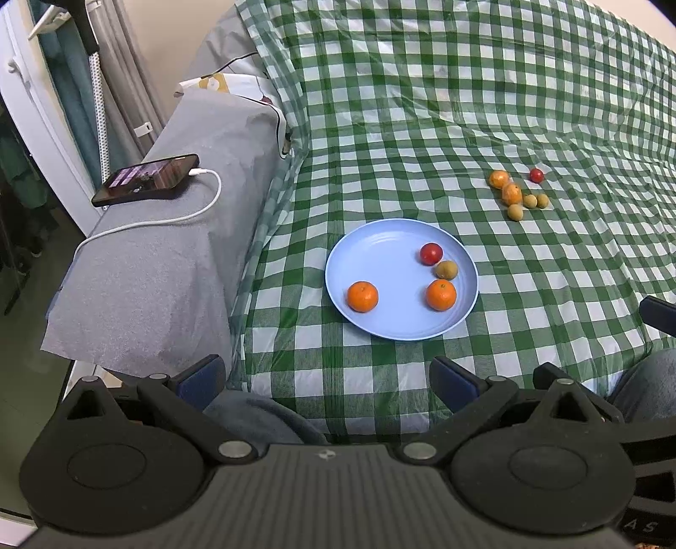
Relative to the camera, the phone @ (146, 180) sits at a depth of 0.330m.
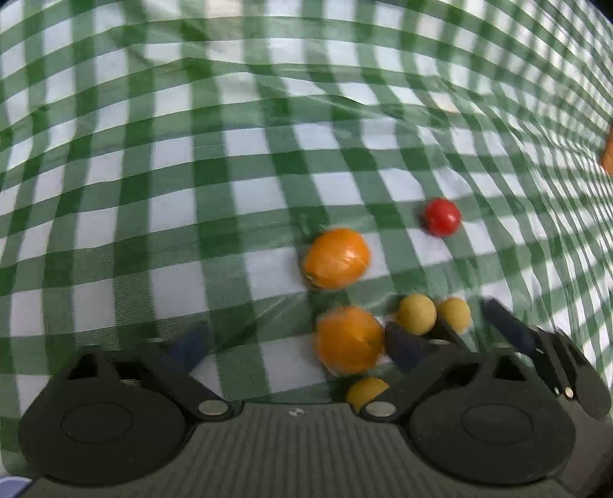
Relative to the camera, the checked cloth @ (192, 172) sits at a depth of 0.193m.
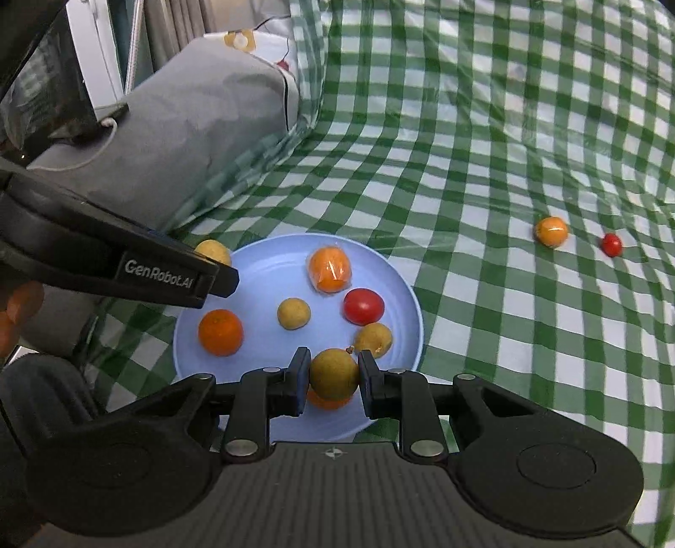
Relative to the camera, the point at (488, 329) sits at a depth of 0.249m.
